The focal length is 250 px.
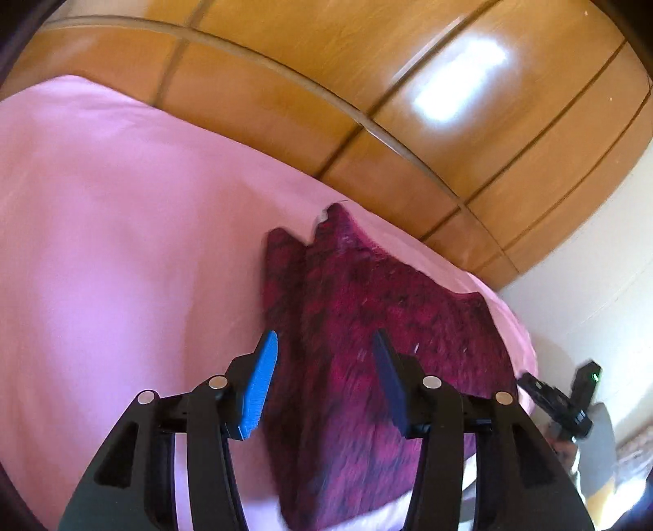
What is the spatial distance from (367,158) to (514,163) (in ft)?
1.403

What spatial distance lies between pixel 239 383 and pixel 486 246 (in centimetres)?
92.1

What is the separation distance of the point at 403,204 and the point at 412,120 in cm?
21.4

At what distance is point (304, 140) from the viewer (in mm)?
408

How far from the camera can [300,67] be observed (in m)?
0.296

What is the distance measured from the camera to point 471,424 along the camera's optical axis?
62mm

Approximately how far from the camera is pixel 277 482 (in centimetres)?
12.3

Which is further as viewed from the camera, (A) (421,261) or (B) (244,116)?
(A) (421,261)

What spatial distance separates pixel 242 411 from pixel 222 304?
142 mm

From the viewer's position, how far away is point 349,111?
375 millimetres

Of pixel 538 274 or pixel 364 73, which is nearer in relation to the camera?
pixel 364 73

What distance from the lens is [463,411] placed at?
0.216 ft

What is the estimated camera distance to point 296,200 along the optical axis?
1.207 ft

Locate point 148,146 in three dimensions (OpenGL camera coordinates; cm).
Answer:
(-23.3, 16.2, -23.2)

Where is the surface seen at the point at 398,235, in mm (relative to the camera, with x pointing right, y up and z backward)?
(166, 86, -582)

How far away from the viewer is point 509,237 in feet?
2.469

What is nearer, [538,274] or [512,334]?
[512,334]

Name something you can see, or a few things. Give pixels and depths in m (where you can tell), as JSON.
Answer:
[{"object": "bed", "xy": [102, 245]}, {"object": "wardrobe", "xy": [286, 82], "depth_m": 0.314}, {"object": "dark red knit", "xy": [367, 327]}]
